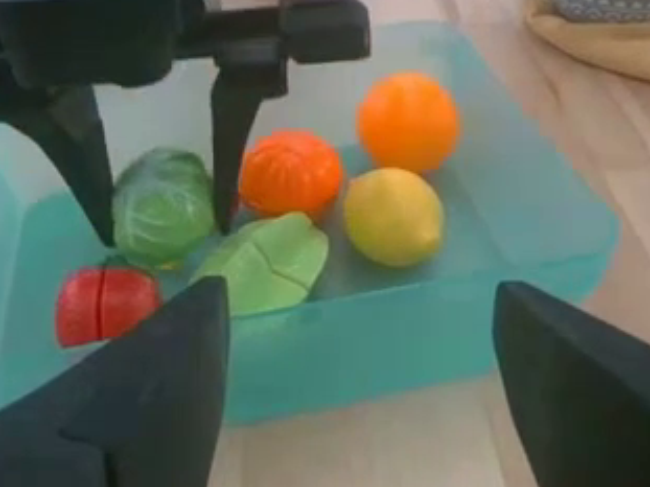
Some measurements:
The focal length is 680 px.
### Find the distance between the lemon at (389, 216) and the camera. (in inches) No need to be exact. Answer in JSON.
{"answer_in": 12}

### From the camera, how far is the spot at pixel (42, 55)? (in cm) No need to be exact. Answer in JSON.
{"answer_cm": 19}

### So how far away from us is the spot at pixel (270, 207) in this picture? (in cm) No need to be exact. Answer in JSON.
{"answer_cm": 33}

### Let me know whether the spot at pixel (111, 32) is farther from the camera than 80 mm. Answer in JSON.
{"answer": true}

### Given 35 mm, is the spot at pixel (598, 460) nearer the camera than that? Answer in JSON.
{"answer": false}

